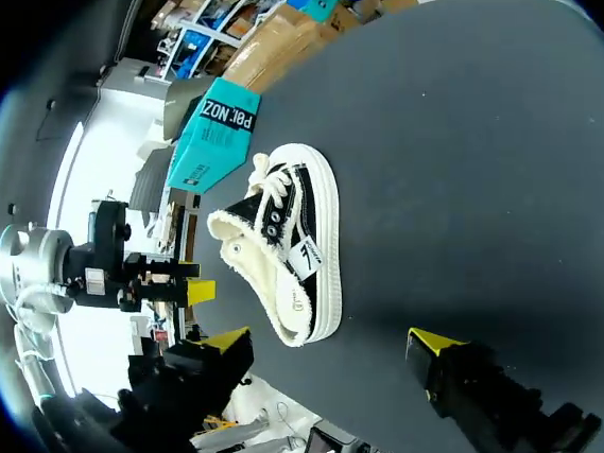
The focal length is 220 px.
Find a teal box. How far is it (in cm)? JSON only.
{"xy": [213, 140], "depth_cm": 40.9}
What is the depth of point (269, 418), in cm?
157.5
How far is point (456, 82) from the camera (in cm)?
16.9
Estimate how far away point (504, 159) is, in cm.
14.2
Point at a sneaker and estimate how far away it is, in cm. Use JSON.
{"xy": [277, 234], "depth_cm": 21.8}
